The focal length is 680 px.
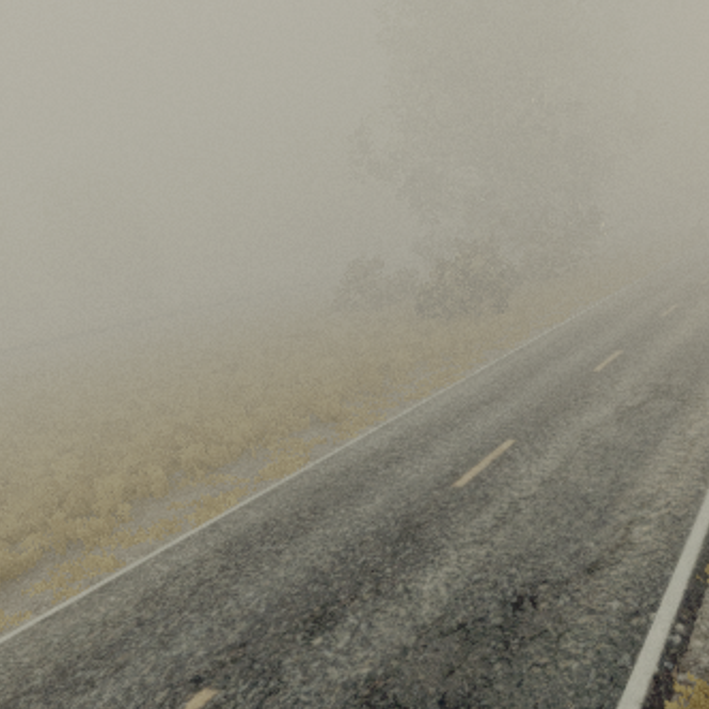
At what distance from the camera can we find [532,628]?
250 inches

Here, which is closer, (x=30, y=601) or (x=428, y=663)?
(x=428, y=663)

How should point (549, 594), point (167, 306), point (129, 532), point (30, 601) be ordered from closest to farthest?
point (549, 594)
point (30, 601)
point (129, 532)
point (167, 306)

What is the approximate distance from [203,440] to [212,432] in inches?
25.7

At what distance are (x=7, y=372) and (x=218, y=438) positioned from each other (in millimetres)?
25511

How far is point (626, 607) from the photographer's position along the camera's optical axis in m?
6.46

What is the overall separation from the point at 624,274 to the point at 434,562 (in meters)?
32.5

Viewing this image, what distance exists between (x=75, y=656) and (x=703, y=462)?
8878mm

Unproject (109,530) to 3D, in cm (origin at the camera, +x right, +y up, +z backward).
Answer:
(-409, -304, -1171)

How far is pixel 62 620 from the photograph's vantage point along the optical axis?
8556mm

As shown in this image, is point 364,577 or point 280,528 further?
point 280,528

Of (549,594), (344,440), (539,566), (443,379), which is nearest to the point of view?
(549,594)

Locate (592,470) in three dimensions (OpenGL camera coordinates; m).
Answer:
(3.68, -1.80, -10.06)

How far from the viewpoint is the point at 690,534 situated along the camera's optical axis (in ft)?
25.3

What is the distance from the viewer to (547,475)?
33.3ft

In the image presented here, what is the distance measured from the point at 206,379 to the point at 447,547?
17.0 meters

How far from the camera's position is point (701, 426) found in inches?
446

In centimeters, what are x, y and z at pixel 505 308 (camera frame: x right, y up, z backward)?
(673, 188, -3020)

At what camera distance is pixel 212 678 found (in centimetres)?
649

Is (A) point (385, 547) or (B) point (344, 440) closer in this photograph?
(A) point (385, 547)
